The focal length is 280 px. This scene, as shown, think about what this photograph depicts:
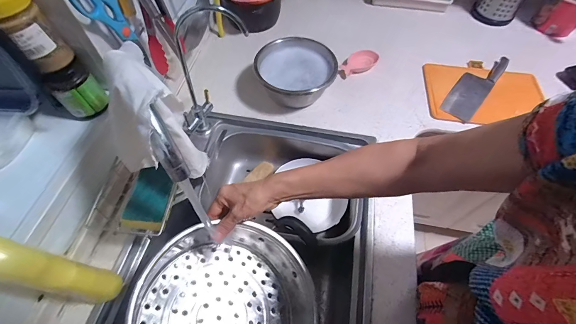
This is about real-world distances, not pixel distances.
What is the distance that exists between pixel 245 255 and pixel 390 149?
12.44 inches

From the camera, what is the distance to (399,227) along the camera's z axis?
0.55m

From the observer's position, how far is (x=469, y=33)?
916 mm

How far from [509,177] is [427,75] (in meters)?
0.58

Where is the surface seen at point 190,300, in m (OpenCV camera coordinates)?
(-0.153, 0.216, 0.441)

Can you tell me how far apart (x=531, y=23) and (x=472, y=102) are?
435 millimetres

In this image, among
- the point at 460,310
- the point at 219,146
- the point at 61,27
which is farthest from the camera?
the point at 219,146

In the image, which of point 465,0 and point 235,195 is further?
point 465,0

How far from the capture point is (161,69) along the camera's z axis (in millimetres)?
606

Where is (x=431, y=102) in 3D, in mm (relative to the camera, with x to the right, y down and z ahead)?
(369, -153, 727)

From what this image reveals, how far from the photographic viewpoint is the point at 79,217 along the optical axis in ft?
1.61

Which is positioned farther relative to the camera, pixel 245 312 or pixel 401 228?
pixel 401 228

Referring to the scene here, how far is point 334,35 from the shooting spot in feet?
3.32

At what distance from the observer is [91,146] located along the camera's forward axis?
0.51 meters

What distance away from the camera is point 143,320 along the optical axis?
402 millimetres

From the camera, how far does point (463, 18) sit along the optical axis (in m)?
0.91

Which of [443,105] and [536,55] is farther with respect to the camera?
[536,55]

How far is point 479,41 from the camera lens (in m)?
0.92

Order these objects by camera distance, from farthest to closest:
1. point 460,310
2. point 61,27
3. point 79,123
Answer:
point 79,123, point 61,27, point 460,310

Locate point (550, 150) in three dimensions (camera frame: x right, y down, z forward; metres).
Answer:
(0.206, -0.009, 0.222)

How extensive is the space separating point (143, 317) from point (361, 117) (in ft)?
1.93

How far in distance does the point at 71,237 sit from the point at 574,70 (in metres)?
1.24

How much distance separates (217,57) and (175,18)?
5.87 inches
